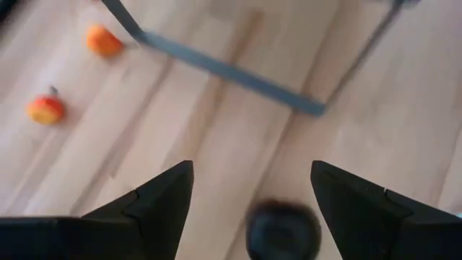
* **fingertips to the small red-and-yellow toy fruit at 45,108:** 10 inches
